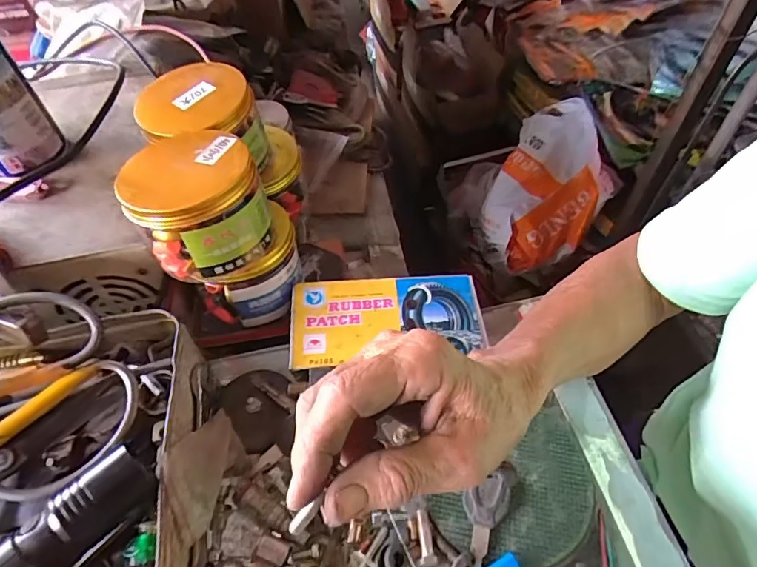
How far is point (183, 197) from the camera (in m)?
0.288
